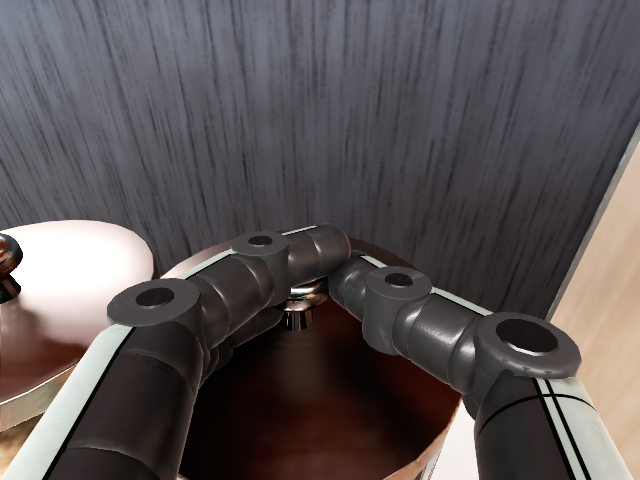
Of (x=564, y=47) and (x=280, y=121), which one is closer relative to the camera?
(x=564, y=47)

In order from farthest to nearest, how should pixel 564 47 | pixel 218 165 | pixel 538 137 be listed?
pixel 218 165 → pixel 538 137 → pixel 564 47

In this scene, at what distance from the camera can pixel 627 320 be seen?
0.427 m

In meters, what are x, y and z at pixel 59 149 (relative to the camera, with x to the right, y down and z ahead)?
(-1.385, -0.481, 2.010)

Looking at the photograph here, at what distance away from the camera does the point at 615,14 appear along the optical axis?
4.186 ft

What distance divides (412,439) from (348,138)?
166.6 cm

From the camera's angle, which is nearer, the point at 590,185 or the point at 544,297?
the point at 590,185

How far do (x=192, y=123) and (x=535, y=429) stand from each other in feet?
6.325

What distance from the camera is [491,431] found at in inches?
2.55

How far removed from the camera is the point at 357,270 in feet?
0.370

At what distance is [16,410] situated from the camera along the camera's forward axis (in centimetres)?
12.1

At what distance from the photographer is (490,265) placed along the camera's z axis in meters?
1.915

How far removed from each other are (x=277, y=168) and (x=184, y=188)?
1.780 ft

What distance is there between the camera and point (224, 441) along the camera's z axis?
0.323 feet

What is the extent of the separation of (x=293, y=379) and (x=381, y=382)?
0.027 metres

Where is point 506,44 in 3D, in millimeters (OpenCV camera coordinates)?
(681, -714, 1380)

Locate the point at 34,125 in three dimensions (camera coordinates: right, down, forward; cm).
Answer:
(-147.6, -59.2, 195.6)

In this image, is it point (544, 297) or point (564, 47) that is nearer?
point (564, 47)

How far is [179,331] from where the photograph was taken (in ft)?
0.225

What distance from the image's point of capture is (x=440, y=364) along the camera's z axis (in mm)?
87

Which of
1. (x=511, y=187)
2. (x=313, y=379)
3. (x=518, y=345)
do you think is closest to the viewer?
(x=518, y=345)

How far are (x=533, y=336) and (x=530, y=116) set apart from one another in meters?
1.701

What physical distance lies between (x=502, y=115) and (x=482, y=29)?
0.333 metres
